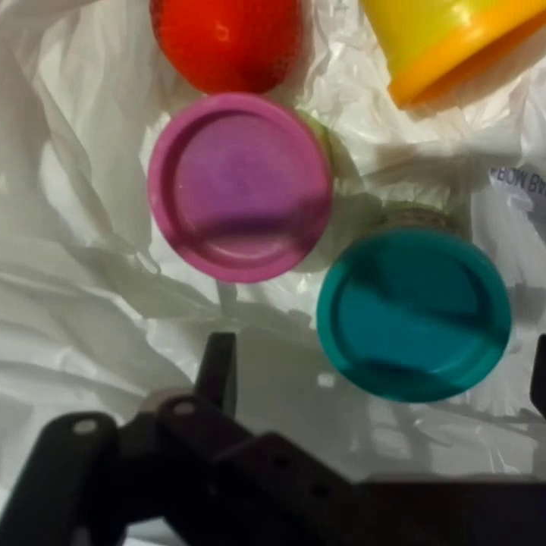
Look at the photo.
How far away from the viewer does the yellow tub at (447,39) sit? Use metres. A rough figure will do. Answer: 0.13m.
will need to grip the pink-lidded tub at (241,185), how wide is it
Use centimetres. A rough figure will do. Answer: 5cm.
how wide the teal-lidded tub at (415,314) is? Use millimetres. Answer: 50mm.
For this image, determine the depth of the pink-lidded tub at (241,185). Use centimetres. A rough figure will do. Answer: 15cm.
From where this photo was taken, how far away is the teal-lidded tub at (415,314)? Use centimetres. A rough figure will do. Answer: 15cm.
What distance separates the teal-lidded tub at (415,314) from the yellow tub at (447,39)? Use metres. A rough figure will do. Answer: 0.07m.
